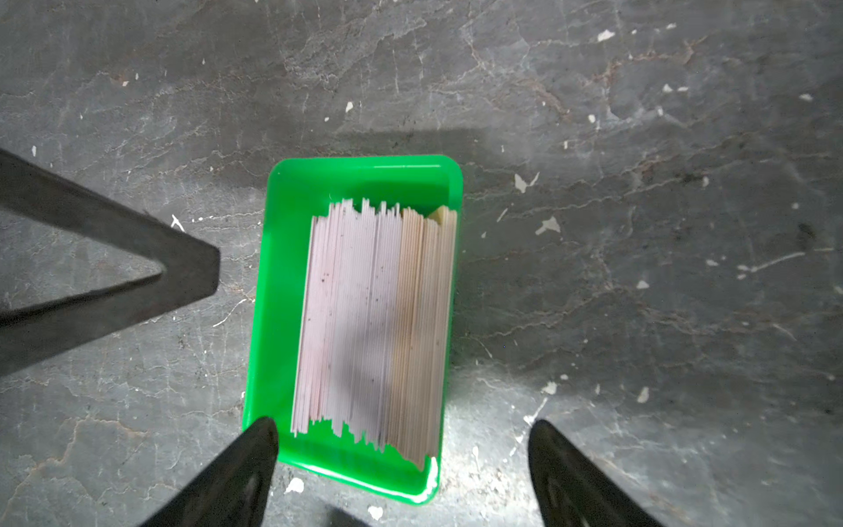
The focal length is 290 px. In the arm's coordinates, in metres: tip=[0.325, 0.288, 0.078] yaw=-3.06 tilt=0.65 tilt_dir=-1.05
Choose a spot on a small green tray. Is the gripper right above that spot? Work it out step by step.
Small green tray: at (275, 282)
Spot straight below the gripper: (413, 415)
Error right in the image ~ -0.073 m
Error up in the image ~ 0.048 m
Image right, in the arm's axes = (cos(yaw), sin(yaw)) = (cos(-3.06), sin(-3.06)) = (-0.997, -0.082)
Image up, in the arm's axes = (-sin(yaw), cos(yaw)) = (0.082, -0.997)
Move = error right * image right + error up * image up = -0.073 * (-0.997, -0.082) + 0.048 * (0.082, -0.997) = (0.077, -0.042) m
Goal = tip + move = (0.325, 0.288) + (0.077, -0.042) = (0.402, 0.246) m
Distance to move = sqrt(0.077**2 + (-0.042)**2) = 0.088 m
Lined up (within 0.02 m)? 0.088 >= 0.02, so no
